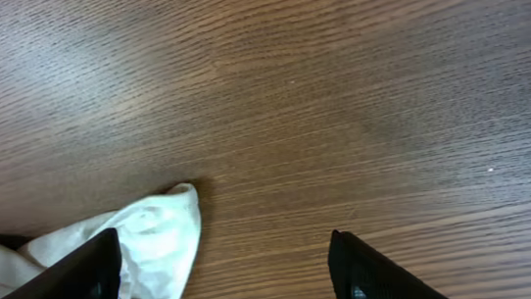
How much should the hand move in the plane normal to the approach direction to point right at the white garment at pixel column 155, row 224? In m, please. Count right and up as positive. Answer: -0.052, -0.075
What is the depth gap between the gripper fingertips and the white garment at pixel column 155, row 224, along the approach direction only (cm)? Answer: 9.4
